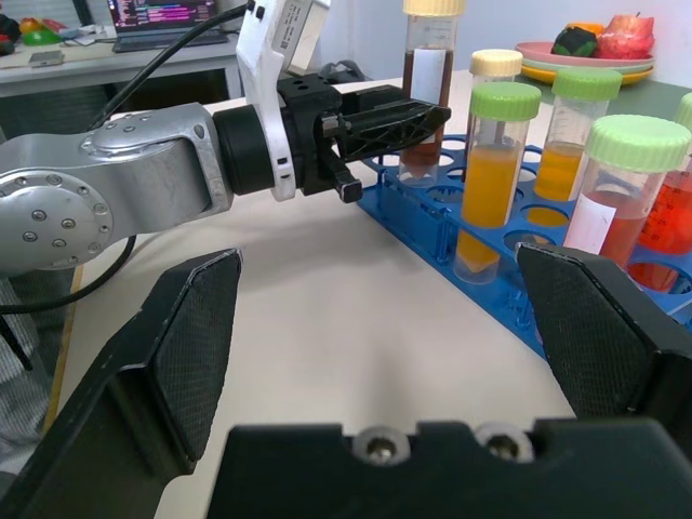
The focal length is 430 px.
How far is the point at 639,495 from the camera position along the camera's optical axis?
0.041 metres

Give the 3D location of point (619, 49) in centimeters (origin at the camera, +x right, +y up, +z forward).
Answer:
(40.1, 30.3, 61.6)

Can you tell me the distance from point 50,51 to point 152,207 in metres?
1.170

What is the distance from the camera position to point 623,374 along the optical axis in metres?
0.066

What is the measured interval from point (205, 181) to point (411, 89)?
0.143 m

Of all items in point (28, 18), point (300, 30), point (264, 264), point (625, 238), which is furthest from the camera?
point (28, 18)

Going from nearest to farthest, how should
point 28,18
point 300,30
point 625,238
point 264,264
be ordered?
point 625,238
point 300,30
point 264,264
point 28,18

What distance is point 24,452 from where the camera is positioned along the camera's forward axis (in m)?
0.734

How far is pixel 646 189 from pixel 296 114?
0.162 meters

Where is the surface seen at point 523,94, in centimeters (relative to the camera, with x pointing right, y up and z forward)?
(8.9, 8.0, 20.9)

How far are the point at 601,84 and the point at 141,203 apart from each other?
0.251 metres

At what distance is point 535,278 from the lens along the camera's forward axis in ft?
0.309

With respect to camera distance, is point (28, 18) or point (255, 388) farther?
point (28, 18)

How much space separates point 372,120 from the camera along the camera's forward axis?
23.4 centimetres

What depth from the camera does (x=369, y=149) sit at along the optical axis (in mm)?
242

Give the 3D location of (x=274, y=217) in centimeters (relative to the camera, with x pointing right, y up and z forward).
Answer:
(-5.4, 3.3, 34.9)

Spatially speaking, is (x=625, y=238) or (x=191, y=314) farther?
(x=625, y=238)

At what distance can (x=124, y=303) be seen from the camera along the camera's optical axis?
0.271 metres

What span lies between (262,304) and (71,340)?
11.1 cm

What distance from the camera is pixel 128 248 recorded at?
1.037ft

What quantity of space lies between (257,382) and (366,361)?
0.056 meters

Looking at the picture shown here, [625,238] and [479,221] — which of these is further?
[479,221]

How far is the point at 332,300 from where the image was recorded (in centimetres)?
26.4
